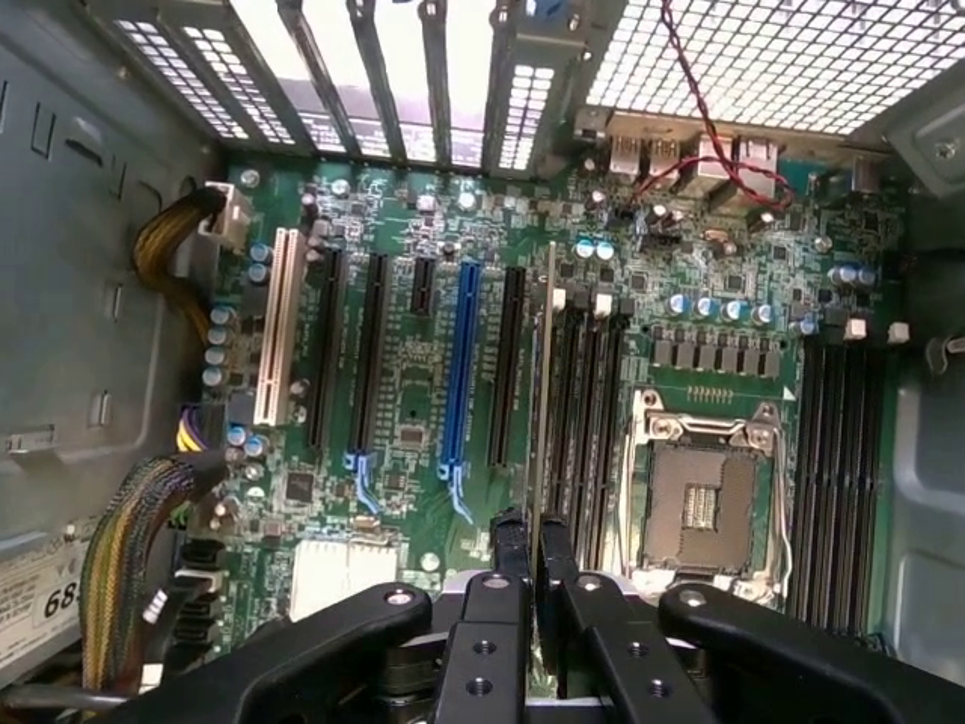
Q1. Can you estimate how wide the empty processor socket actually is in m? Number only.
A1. 0.048

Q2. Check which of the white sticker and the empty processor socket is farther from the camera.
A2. empty processor socket

